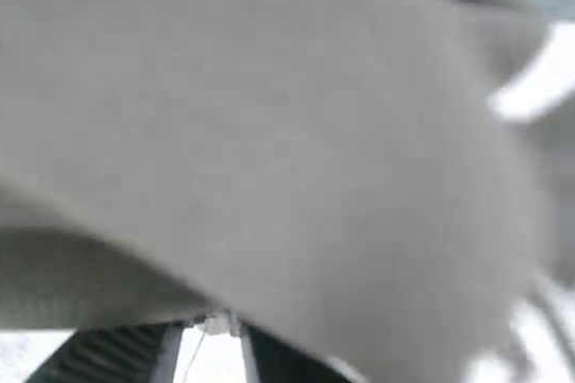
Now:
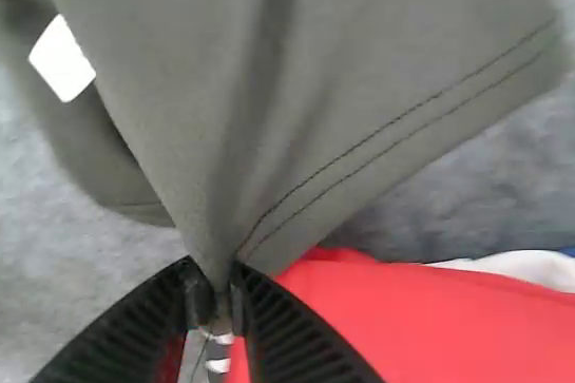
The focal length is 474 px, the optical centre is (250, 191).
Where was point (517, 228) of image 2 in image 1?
out of view
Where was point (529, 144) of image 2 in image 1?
out of view
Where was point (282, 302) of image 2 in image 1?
on the gripper
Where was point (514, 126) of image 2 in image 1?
out of view
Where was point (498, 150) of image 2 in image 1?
out of view
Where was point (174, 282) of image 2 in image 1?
on the gripper
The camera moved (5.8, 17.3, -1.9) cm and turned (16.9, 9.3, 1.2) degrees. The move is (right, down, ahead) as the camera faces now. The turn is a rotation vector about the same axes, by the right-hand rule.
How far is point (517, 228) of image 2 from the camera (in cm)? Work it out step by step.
Match in image 1: out of view, so can't triangulate
Depth ≈ 19.3 cm
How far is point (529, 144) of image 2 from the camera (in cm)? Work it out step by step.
Match in image 1: out of view, so can't triangulate
Depth ≈ 17.9 cm
